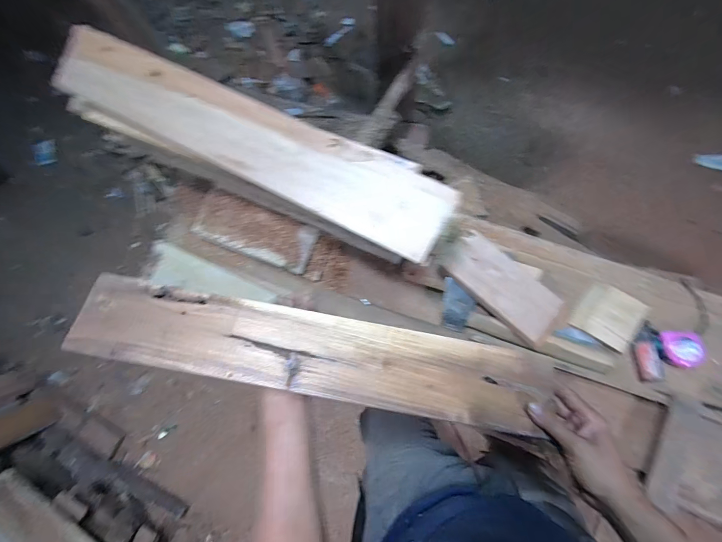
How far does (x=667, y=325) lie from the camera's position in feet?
2.183

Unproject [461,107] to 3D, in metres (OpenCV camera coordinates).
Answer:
(0.486, -0.787, 1.583)

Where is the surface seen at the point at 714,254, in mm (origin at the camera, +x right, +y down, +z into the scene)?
(1583, -76, 1467)

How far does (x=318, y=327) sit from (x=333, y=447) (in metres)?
1.080

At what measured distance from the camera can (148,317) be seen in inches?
16.99

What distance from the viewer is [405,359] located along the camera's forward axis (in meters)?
0.436

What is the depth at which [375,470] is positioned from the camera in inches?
22.91

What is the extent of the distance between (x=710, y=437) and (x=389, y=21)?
3.850 feet

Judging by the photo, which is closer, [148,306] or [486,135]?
[148,306]

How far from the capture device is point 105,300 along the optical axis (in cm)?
43.5

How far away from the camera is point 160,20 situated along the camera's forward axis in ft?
5.349

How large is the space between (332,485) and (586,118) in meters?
2.058

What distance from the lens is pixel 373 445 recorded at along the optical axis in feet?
2.249

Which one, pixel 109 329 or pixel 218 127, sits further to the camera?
pixel 218 127

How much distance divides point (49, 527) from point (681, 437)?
1.673m

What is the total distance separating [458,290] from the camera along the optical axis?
683 millimetres

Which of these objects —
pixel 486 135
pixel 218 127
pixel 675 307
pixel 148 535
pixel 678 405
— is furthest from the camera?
pixel 486 135

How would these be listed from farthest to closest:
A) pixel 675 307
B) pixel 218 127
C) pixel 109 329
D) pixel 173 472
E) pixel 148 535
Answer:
1. pixel 173 472
2. pixel 148 535
3. pixel 675 307
4. pixel 218 127
5. pixel 109 329

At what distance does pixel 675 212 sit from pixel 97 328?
6.913ft

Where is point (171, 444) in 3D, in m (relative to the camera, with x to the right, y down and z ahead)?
(-0.795, 0.727, 1.375)

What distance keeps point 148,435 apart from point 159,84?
1.449 m

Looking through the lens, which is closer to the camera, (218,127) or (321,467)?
(218,127)

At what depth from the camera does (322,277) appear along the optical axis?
0.749 m
